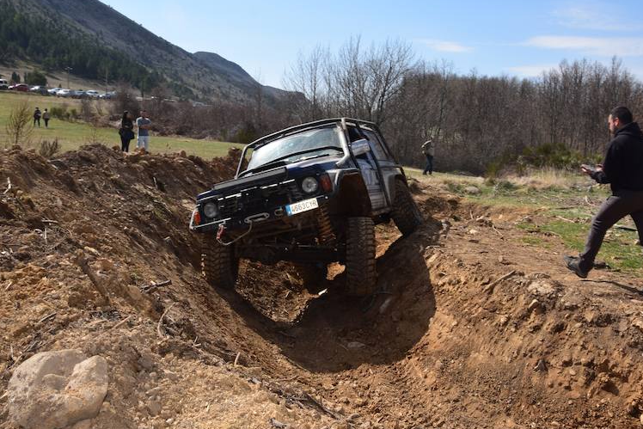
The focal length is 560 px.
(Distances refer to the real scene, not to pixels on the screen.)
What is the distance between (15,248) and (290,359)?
2769mm

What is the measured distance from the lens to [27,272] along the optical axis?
4.49 metres

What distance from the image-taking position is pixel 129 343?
3653 mm

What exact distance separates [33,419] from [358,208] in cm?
454

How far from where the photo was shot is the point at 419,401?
496cm

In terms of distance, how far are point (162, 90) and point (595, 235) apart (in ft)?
220

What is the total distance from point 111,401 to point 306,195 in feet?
10.3

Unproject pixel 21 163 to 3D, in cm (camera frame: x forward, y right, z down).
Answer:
(703, -380, -64)

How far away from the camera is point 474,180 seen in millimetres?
21376

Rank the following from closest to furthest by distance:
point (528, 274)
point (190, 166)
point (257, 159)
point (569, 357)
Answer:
point (569, 357) < point (528, 274) < point (257, 159) < point (190, 166)

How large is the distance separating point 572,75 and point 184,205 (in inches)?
1697

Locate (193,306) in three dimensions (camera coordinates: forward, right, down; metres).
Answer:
(5.64, -1.29, 0.93)

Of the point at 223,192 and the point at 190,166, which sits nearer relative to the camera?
the point at 223,192

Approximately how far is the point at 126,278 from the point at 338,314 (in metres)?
2.76

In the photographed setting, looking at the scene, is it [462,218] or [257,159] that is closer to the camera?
[257,159]

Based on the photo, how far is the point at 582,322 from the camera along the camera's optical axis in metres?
4.83

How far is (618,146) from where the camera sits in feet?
17.2

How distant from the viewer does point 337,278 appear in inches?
328

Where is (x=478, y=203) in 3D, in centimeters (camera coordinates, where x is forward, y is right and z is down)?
(1276, 351, -25)

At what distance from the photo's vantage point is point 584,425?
435 cm

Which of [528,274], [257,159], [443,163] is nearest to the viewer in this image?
[528,274]

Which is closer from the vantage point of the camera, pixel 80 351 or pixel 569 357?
pixel 80 351

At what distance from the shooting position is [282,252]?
21.4 ft
